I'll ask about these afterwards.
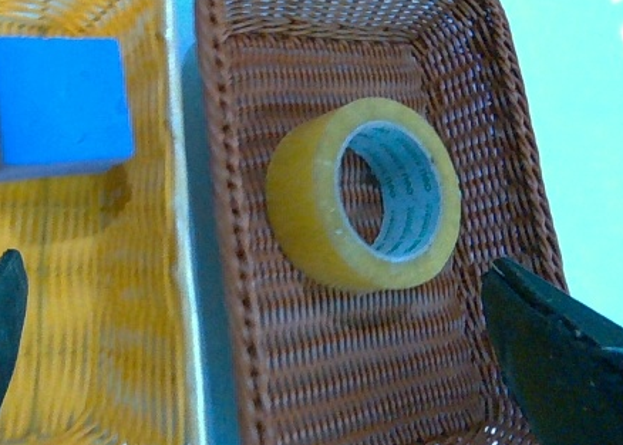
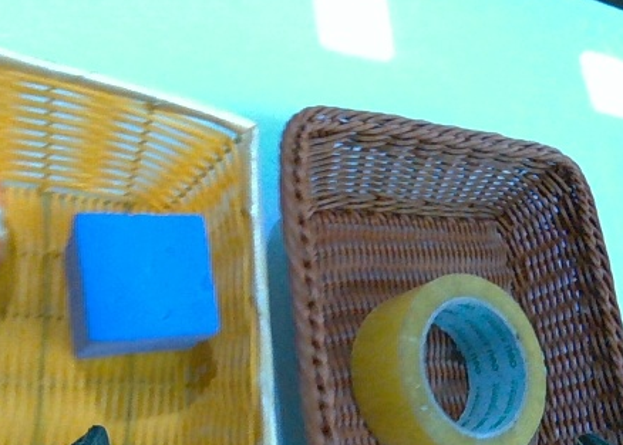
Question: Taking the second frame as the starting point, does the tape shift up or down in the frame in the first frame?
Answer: up

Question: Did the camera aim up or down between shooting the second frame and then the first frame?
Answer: down

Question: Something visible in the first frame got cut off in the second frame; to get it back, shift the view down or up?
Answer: down

